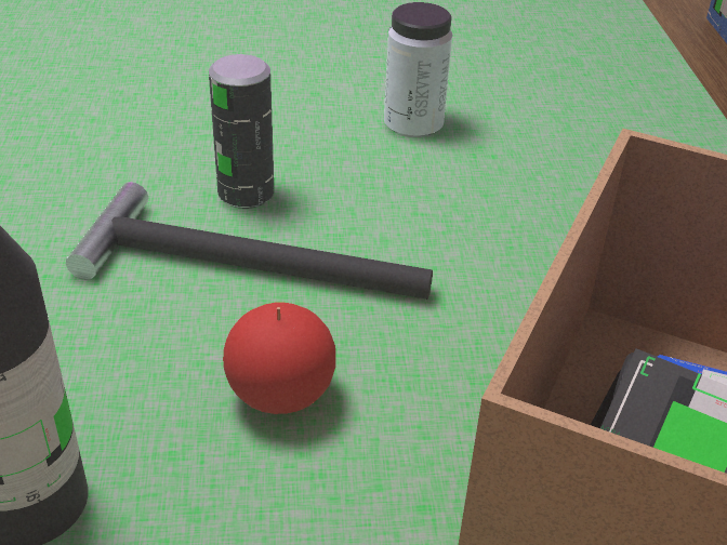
depth difference (the hammer at (233, 251) farther than the spot at pixel (600, 226)) (centimetres): 12.0
sensor-to-can at (242, 130) distance (centimetres): 83.4
the box at (689, 415) camera range (centimetres): 57.0
depth of the spot at pixel (223, 258) (centimetres): 81.3
the spot at pixel (29, 274) depth estimate (centimetres): 51.3
distance the spot at pixel (460, 541) to the hammer at (233, 251) (centimetres): 34.7
dist the box at (689, 415) to the can at (242, 130) (centimetres): 45.1
